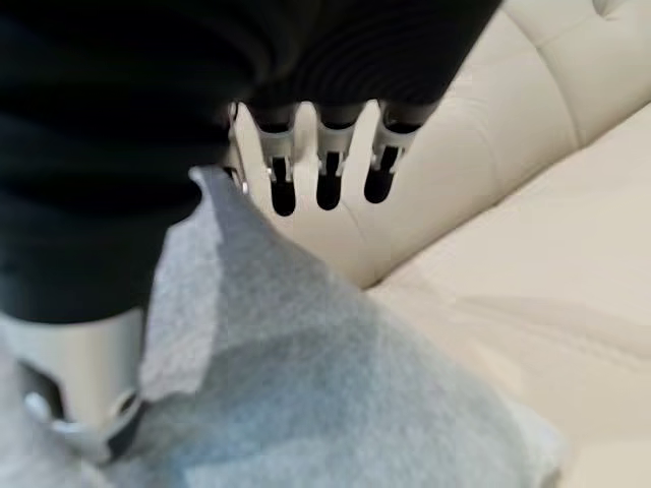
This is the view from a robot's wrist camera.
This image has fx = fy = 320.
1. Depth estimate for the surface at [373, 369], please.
Around 12.0 centimetres.
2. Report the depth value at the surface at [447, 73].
Around 7.5 centimetres.
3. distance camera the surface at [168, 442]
Around 8.4 centimetres.
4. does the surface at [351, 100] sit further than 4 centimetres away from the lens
Yes.
